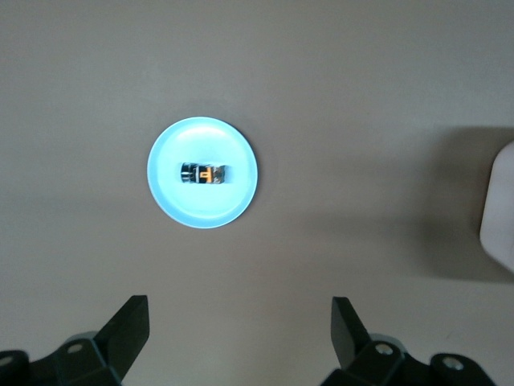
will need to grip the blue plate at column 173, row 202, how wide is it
18.6 centimeters
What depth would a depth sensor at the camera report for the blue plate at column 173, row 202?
53.9 centimeters
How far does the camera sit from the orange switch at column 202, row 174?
49.3 centimeters
